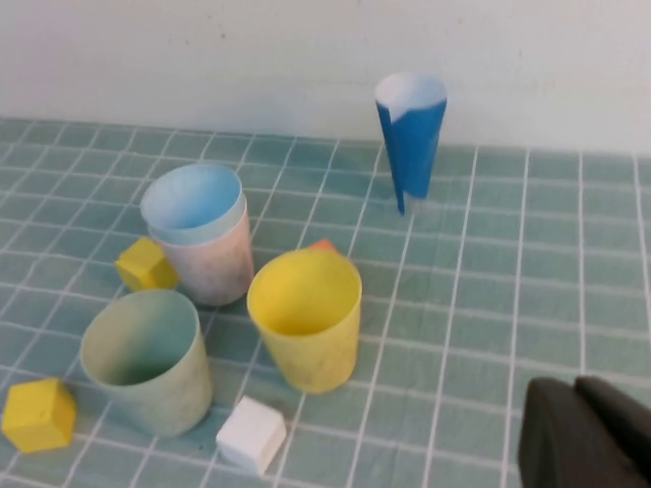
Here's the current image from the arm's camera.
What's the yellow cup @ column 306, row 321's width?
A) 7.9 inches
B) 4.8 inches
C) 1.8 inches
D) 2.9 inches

D

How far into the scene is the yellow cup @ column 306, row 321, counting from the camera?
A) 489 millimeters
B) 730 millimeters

A

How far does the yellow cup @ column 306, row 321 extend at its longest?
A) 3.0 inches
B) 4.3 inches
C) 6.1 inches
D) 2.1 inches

B

